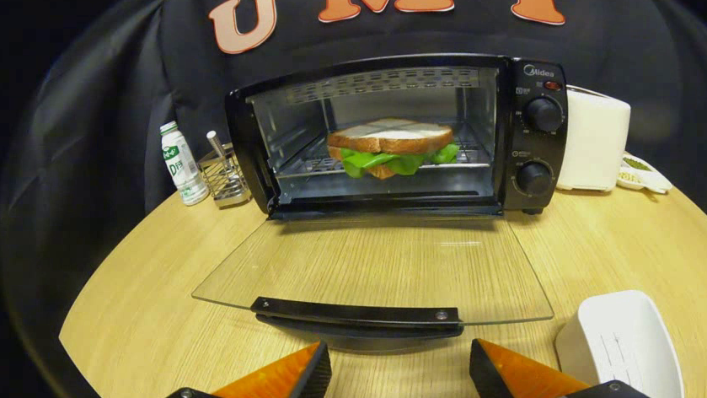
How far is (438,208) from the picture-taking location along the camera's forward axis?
26.5 cm

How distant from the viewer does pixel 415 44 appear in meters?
0.56

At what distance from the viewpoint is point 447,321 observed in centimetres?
13.1

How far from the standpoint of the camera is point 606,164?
0.774ft

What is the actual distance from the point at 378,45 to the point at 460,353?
712 millimetres

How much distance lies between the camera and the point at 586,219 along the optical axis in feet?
0.75

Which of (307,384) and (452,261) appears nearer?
(307,384)

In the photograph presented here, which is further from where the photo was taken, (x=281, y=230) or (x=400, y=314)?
(x=281, y=230)

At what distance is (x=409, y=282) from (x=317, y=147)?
260 millimetres

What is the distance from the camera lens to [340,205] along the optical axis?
297 millimetres

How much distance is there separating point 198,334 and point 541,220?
387 mm

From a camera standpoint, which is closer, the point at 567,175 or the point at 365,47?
the point at 567,175

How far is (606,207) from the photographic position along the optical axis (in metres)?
0.24

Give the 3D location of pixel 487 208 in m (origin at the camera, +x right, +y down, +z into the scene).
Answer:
(0.130, 0.008, 0.247)

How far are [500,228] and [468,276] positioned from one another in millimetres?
81

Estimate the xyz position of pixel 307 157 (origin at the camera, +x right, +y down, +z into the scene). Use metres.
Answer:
(-0.062, -0.065, 0.364)

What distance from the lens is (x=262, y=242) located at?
314 mm

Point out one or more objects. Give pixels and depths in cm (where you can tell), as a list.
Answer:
- bottle [182,164]: 43.8 cm
- toaster oven [399,135]: 23.0 cm
- small dish [644,171]
- glass door [375,266]
- white tray [623,342]
- wire holder [224,178]
